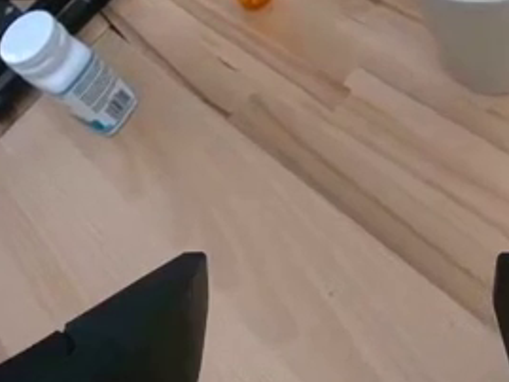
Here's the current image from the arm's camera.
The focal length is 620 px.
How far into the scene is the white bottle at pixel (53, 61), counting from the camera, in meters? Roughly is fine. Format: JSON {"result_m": 0.37}
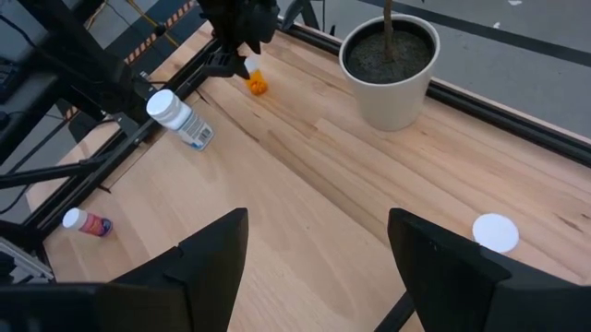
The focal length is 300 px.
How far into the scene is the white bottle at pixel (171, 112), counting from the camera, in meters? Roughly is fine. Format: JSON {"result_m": 0.36}
